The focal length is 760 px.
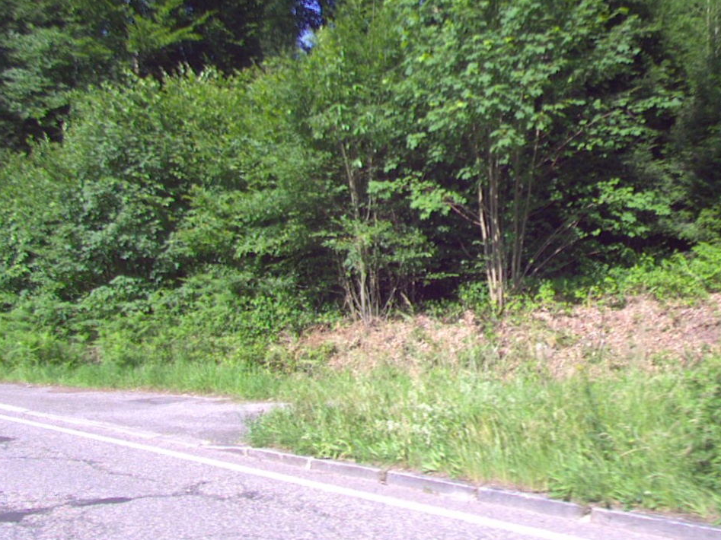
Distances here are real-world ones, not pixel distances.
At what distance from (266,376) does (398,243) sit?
3.87 meters

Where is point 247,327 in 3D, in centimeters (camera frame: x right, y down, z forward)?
(-245, 123, 1680)

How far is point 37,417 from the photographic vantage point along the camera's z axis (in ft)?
38.5

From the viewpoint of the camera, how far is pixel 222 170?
1966cm

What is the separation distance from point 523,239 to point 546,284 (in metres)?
0.96

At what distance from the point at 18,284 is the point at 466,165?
45.0ft

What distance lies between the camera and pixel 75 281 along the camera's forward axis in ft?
66.7

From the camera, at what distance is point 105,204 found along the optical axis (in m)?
19.3

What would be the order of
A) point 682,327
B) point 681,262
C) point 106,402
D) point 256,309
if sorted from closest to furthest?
1. point 682,327
2. point 106,402
3. point 681,262
4. point 256,309

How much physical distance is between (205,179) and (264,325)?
413 centimetres

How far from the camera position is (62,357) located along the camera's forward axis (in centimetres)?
1921

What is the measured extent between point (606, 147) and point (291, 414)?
821cm

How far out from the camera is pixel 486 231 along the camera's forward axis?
56.8ft

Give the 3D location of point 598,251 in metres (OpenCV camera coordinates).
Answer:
(5.09, -0.40, 15.91)

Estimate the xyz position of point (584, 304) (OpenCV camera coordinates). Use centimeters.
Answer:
(416, 62, 1376)

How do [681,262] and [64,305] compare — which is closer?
[681,262]

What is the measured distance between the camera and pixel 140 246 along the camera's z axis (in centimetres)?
1834

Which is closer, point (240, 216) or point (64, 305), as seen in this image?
point (240, 216)

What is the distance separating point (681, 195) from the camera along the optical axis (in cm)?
1599

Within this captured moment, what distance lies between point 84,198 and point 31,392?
492cm

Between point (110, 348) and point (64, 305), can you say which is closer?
point (110, 348)

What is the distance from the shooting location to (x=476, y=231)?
16559 mm

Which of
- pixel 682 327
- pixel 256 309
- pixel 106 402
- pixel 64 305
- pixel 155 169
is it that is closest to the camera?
pixel 682 327
